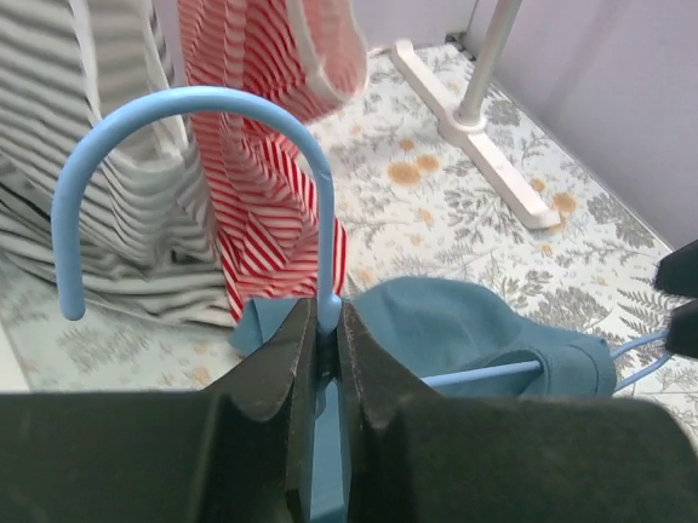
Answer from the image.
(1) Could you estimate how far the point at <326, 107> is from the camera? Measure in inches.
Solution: 11.5 in
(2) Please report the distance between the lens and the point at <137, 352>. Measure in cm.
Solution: 39.8 cm
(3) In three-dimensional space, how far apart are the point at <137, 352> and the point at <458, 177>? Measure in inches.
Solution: 16.3 in
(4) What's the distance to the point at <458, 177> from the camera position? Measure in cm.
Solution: 59.2 cm
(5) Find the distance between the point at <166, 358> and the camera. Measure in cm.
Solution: 39.9 cm
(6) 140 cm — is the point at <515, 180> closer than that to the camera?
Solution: Yes
